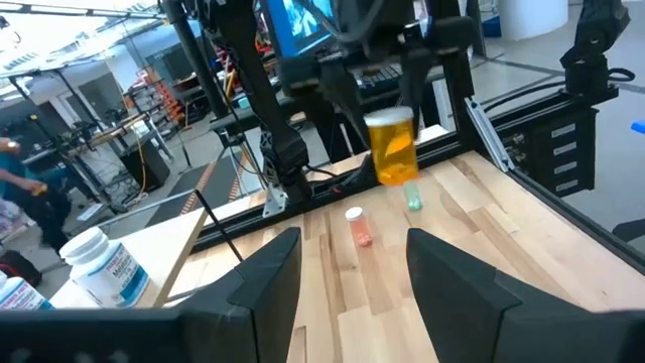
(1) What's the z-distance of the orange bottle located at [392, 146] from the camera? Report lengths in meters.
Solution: 0.302 m
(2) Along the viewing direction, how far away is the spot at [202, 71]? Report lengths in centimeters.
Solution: 108.2 cm
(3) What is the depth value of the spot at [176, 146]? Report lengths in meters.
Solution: 4.660 m
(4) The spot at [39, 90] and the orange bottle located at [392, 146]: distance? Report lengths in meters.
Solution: 5.038 m
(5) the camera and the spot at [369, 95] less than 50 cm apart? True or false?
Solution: False
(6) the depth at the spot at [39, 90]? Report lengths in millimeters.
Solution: 3821 mm
